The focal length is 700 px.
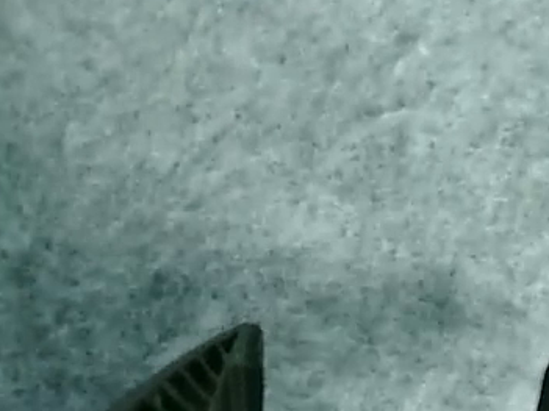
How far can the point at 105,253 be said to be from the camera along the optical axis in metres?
0.138

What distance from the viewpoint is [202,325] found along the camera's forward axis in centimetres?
13.6

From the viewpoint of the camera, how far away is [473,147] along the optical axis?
143 millimetres

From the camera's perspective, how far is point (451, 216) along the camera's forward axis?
0.140 metres

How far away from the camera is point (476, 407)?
134mm

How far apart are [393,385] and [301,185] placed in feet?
0.142

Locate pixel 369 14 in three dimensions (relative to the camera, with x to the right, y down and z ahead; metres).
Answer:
(0.020, -0.040, 0.148)

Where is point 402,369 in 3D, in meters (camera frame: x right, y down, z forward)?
(0.025, 0.032, 0.135)

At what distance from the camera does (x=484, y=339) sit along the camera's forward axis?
0.448 ft

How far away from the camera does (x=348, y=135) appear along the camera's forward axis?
14.3 centimetres

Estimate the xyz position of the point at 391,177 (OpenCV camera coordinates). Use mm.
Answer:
(24, -6, 142)

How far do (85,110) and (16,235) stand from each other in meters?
0.028

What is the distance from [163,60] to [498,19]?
0.232 feet

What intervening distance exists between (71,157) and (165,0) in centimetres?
3.7

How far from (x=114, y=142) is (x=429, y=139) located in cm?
6.3

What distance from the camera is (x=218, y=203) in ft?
0.460

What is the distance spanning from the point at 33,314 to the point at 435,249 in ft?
0.258

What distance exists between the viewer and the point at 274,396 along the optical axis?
13.4 cm
